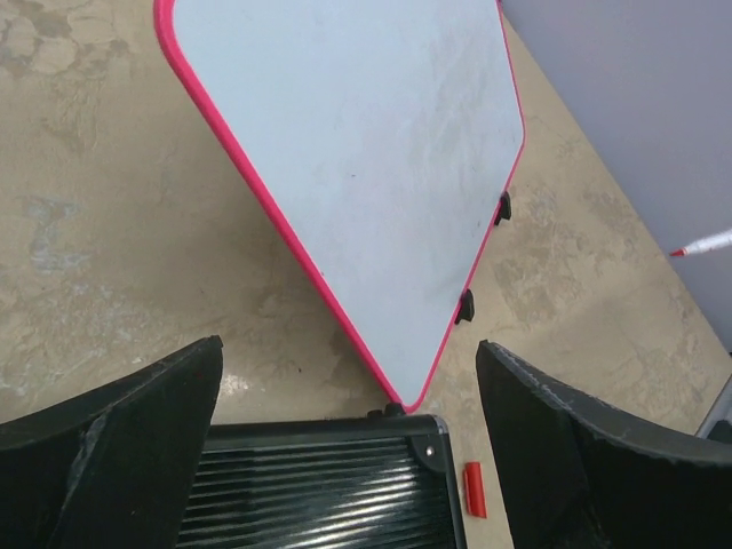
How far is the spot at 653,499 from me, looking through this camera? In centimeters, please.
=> about 6.6 cm
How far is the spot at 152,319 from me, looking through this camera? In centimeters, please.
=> about 29.6 cm
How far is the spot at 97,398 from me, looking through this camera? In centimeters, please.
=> about 9.0 cm
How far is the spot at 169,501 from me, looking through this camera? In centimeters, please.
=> about 10.7 cm
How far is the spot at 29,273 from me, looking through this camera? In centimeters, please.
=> about 27.2 cm
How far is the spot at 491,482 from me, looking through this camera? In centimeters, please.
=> about 37.3 cm
